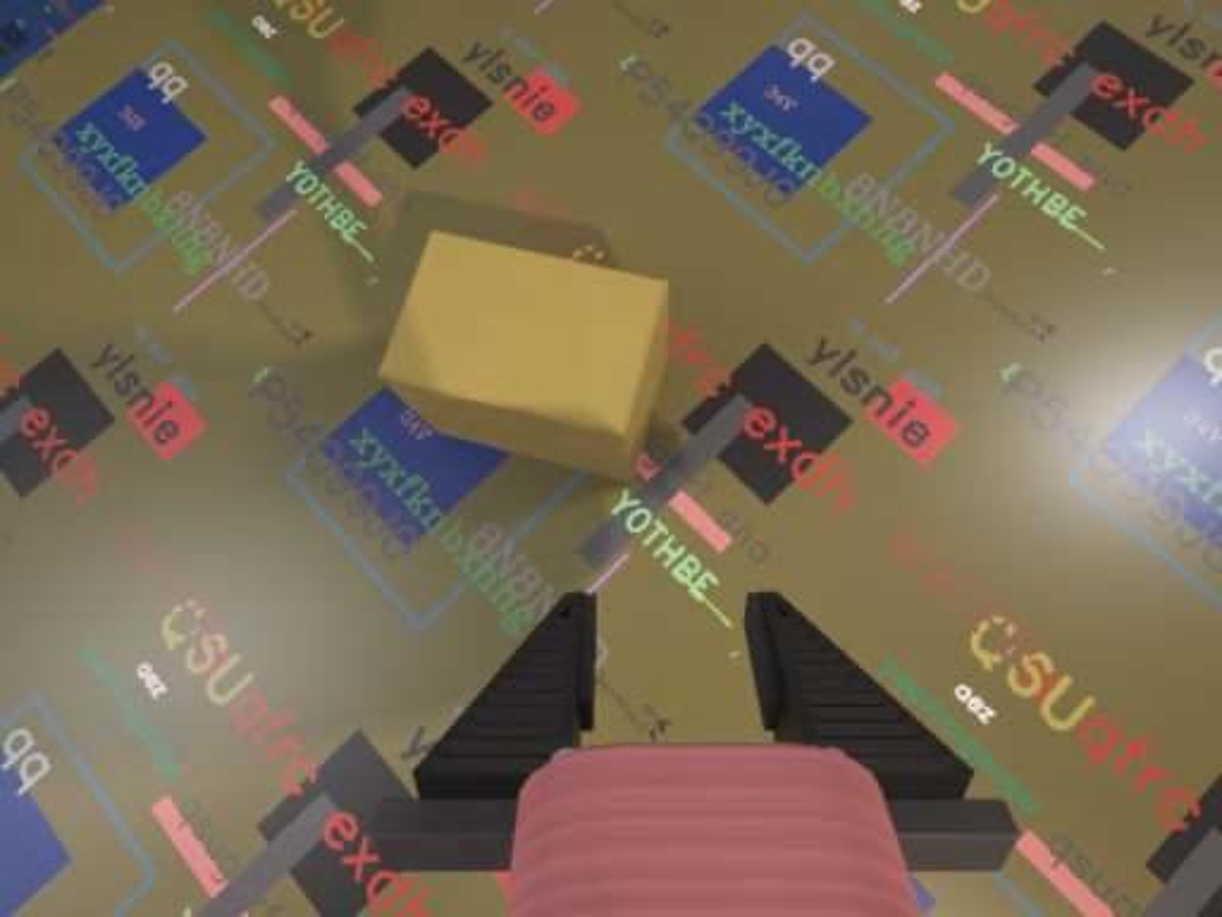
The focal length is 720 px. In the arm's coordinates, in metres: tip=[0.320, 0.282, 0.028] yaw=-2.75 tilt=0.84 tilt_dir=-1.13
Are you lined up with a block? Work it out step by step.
Block: pixel (531, 352)
Spot straight below the gripper: (667, 620)
Gap right in the image ≈ -0.035 m
Gap up in the image ≈ 0.069 m
Image right, in the arm's axes = (cos(yaw), sin(yaw)) = (cos(-2.75), sin(-2.75)) = (-0.924, -0.382)
Image up, in the arm's axes = (-sin(yaw), cos(yaw)) = (0.382, -0.924)
Move = gap right * image right + gap up * image up = -0.035 * (-0.924, -0.382) + 0.069 * (0.382, -0.924) = (0.059, -0.050) m
Target = tip + move = (0.320, 0.282) + (0.059, -0.050) = (0.379, 0.232) m
Distance to move = sqrt(0.059^2 + (-0.050)^2) = 0.077 m
Lined up (within 0.02 m)? 0.077 >= 0.02, so no
